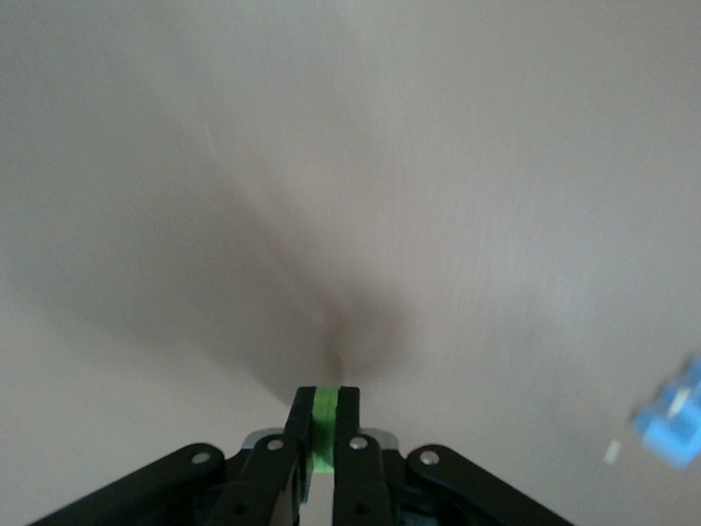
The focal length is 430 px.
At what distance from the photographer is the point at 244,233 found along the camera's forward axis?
6.11 inches

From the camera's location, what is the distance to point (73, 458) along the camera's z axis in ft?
0.59

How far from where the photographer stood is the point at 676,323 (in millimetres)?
162

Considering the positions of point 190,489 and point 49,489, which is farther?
point 49,489

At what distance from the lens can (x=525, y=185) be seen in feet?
0.49

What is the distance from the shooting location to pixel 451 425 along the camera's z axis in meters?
0.17

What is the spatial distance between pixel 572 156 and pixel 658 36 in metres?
0.04

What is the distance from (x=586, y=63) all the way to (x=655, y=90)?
26 mm

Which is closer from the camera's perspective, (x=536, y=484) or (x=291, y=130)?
(x=291, y=130)

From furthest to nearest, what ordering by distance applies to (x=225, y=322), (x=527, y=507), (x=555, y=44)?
(x=225, y=322) > (x=555, y=44) > (x=527, y=507)

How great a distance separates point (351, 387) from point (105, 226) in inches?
4.31

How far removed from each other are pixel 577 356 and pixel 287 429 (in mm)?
115

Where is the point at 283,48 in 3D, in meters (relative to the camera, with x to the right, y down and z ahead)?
(-0.023, -0.072, 0.139)

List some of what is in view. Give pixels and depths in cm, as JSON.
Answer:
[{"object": "small green letter", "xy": [321, 423], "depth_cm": 14.0}]

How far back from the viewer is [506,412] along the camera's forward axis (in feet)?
0.57

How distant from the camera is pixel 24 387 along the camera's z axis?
17.2cm

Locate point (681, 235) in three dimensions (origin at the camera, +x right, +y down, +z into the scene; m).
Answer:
(0.119, -0.012, 0.153)

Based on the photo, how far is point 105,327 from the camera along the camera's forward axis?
6.50 inches
